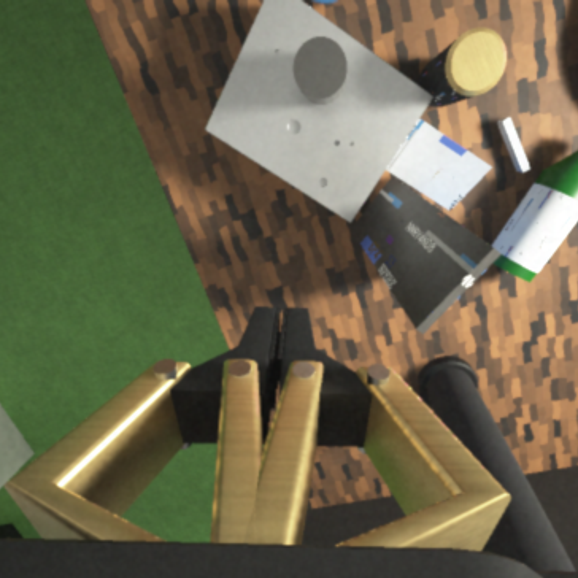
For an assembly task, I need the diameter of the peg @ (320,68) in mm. About 48 millimetres.
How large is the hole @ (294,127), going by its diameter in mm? About 15 millimetres.
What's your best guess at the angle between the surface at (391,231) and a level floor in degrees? About 77°.
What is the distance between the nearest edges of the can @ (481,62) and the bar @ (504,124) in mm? About 60 millimetres.
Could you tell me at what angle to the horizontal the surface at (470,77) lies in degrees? About 0°.
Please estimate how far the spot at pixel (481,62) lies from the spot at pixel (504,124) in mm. About 144 millimetres.
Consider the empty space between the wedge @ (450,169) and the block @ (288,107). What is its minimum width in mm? About 8 millimetres.
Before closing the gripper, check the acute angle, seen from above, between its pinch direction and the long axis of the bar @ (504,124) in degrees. About 57°.
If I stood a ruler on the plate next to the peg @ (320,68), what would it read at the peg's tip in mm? About 62 millimetres.
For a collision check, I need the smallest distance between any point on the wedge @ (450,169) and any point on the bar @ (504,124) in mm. About 34 millimetres.
